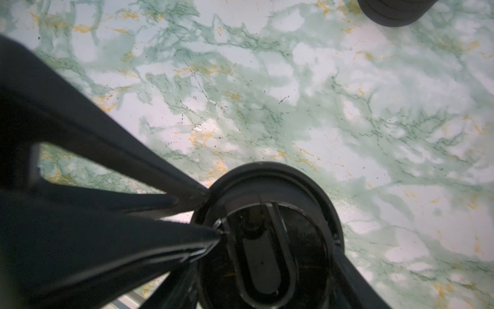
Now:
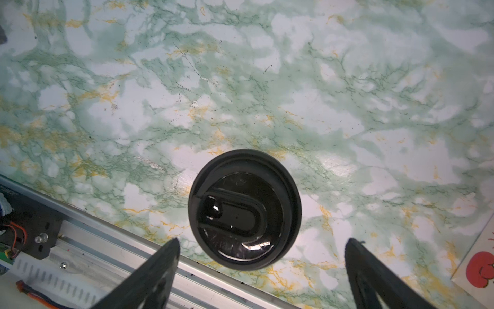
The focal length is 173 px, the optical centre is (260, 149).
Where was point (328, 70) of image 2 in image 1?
[352, 109]
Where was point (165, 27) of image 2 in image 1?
[177, 42]
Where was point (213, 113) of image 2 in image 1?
[217, 141]
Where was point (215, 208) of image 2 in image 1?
moved
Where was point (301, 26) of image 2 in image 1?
[326, 58]
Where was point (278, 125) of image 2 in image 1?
[289, 163]
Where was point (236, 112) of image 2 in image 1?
[244, 143]
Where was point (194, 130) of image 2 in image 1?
[193, 157]
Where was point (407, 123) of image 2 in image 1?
[443, 181]
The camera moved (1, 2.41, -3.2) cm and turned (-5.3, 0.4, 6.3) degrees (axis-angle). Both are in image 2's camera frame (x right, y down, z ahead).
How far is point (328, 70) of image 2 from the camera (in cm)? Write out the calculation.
Same point in image 1: (352, 109)
Lens distortion: small
With the camera's turn undone = (352, 109) rotated by (5.3, -0.4, -6.3) degrees = (347, 82)
Shift in x = 347 - 328 = 19 px
Pixels from centre = 347 - 260 = 87 px
Depth = (focal length * move right - pixels from centre * move ahead) / shift = (173 * 1 - 87 * (-3.2)) / 19 = (173 - (-278.4)) / 19 = 451.4 / 19 = 23.8 cm
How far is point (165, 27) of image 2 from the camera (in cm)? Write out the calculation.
Same point in image 1: (177, 42)
Lens distortion: small, but non-square pixels can throw off triangulation
Estimated depth: about 24.3 cm
